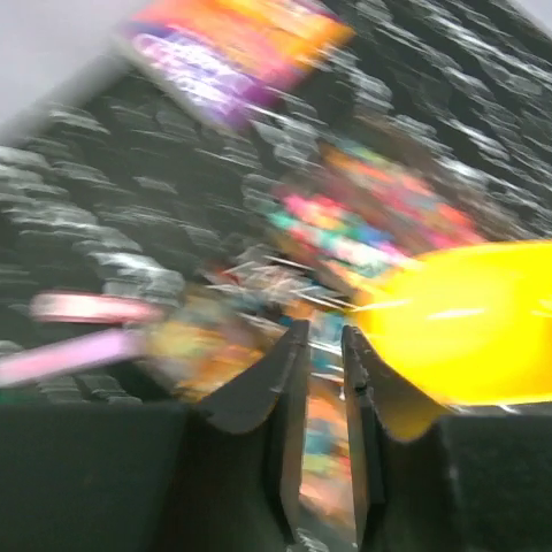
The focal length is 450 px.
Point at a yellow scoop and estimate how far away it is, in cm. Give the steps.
Pixel: (512, 322)
Edges: (522, 242), (531, 401)
Size in the image = sqrt((531 - 522)^2 + (401 - 242)^2) = 159 px
Actual size: about 5.7 cm
Distance = focal length * actual size / size in the image = 450 * 5.7 / 159 = 16.1 cm
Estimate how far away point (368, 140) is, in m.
0.495
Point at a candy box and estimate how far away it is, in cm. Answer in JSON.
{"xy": [223, 56], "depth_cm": 46.6}
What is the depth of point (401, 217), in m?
0.454
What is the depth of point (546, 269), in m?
0.167
